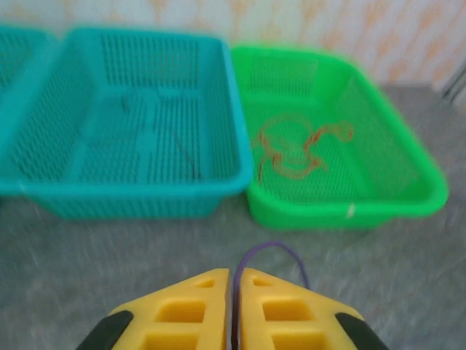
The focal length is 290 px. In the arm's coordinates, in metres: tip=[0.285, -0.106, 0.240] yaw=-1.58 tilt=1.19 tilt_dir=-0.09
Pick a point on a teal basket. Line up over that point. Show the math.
Teal basket: pixel (127, 127)
Going straight down, the gripper lands: below the picture
Offset right in the picture ≈ -0.134 m
Offset up in the picture ≈ 0.334 m
Picture right, in the arm's axes = (cos(yaw), sin(yaw)) = (cos(-1.58), sin(-1.58)) = (-0.009, -1.000)
Picture up, in the arm's axes = (-sin(yaw), cos(yaw)) = (1.000, -0.009)
Move = offset right * picture right + offset up * picture up = -0.134 * (-0.009, -1.000) + 0.334 * (1.000, -0.009) = (0.335, 0.131) m
New position = tip + move = (0.285, -0.106) + (0.335, 0.131) = (0.620, 0.025) m
Length of the move = sqrt(0.335^2 + 0.131^2) = 0.360 m
Lined up before the move (within 0.02 m)? 0.360 >= 0.02, so no
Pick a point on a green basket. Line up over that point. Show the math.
Green basket: pixel (365, 174)
Going straight down, the gripper lands: below the picture
Offset right in the picture ≈ 0.256 m
Offset up in the picture ≈ 0.275 m
Picture right, in the arm's axes = (cos(yaw), sin(yaw)) = (cos(-1.58), sin(-1.58)) = (-0.009, -1.000)
Picture up, in the arm's axes = (-sin(yaw), cos(yaw)) = (1.000, -0.009)
Move = offset right * picture right + offset up * picture up = 0.256 * (-0.009, -1.000) + 0.275 * (1.000, -0.009) = (0.273, -0.258) m
New position = tip + move = (0.285, -0.106) + (0.273, -0.258) = (0.558, -0.364) m
Length of the move = sqrt(0.273^2 + (-0.258)^2) = 0.376 m
Lined up before the move (within 0.02 m)? 0.376 >= 0.02, so no
